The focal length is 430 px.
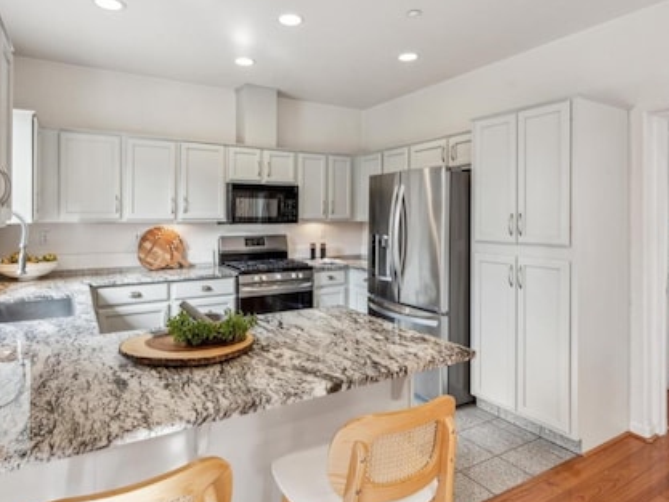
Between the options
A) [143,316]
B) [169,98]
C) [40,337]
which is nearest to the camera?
[40,337]

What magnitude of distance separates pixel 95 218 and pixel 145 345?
2.44m

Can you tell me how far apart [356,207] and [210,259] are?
1.68m

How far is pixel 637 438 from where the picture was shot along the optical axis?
118 inches

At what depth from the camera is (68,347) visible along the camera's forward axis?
1671mm

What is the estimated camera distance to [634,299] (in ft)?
9.83

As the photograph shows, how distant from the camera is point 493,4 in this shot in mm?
2626

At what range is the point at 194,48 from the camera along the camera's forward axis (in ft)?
10.8

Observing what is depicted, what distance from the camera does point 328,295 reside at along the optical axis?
441cm

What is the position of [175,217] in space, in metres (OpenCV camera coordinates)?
(-1.44, -0.31, 3.87)

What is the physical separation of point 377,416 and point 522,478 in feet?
6.16

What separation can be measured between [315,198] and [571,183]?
2553 millimetres

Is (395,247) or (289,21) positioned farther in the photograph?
(395,247)

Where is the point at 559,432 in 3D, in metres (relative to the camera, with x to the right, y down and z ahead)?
(1.41, 1.13, 2.87)

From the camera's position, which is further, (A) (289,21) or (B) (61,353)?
(A) (289,21)

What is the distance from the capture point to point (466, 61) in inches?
143

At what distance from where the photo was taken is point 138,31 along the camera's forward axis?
9.74 feet

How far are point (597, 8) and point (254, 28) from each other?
2248mm

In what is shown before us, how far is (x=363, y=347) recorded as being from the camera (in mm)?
1687

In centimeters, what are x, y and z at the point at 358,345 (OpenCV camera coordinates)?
(9, 36, 171)

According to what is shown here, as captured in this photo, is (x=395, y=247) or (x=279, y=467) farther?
(x=395, y=247)

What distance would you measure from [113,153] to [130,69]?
0.84 metres

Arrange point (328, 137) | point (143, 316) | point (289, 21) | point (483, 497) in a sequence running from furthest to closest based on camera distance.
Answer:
1. point (328, 137)
2. point (143, 316)
3. point (289, 21)
4. point (483, 497)
